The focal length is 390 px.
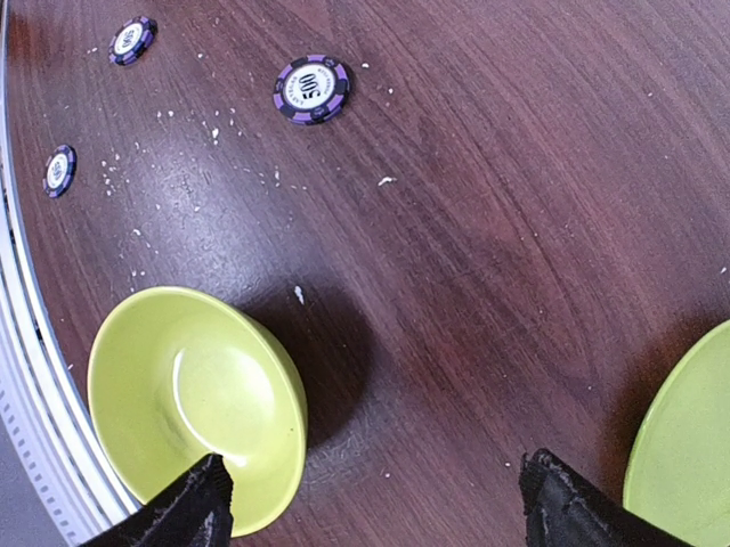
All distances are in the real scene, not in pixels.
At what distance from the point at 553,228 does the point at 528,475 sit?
120mm

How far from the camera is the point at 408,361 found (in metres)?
0.177

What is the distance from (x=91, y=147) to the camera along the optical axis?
0.213 meters

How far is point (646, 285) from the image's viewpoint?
0.161 m

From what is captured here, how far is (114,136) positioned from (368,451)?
0.822 feet

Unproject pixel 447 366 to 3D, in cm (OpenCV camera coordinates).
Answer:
(3.6, 4.4, 17.5)

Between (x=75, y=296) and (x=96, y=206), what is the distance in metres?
0.063

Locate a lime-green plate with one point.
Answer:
[696, 457]

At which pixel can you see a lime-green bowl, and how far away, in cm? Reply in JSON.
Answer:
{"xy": [195, 399], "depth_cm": 18.1}

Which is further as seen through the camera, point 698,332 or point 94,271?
point 94,271

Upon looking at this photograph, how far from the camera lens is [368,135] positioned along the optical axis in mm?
185

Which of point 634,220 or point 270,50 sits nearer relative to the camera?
point 634,220

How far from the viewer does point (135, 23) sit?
207mm

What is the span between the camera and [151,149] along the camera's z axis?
204 millimetres

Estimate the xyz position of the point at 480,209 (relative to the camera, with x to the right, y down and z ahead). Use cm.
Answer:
(5.2, -2.9, 17.5)

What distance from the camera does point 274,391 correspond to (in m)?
0.174

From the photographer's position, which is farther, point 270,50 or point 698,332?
point 270,50

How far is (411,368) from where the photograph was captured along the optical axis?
0.581ft

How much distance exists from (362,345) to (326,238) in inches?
2.12
